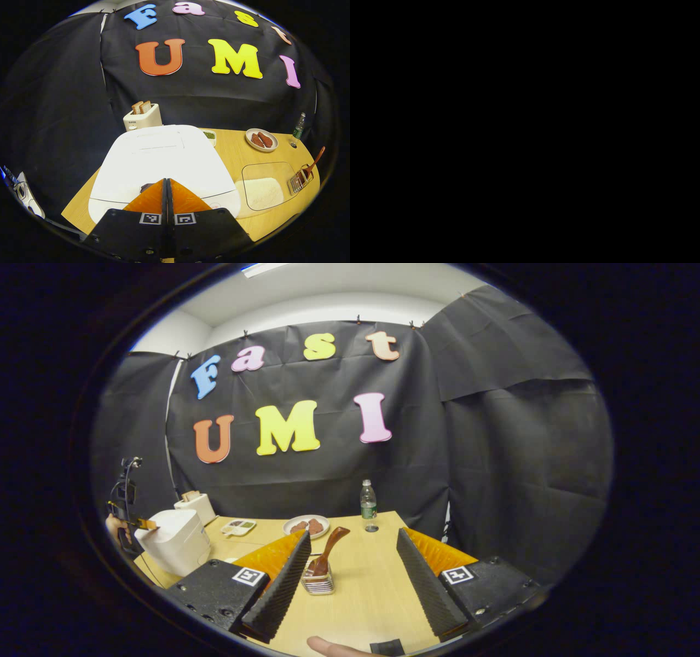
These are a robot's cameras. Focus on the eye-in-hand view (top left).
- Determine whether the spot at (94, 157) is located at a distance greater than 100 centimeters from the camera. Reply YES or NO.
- NO.
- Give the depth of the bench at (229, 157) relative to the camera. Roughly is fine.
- Around 45 centimeters.
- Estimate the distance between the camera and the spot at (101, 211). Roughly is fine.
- Roughly 10 centimeters from the viewpoint.
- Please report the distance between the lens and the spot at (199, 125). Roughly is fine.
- Depth: 80 centimeters.
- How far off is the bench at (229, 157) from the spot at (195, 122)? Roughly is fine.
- They're about 40 centimeters apart.
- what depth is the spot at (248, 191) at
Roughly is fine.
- The spot at (248, 191) sits about 27 centimeters away.
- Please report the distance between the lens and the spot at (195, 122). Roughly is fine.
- The camera is 79 centimeters from the spot at (195, 122).
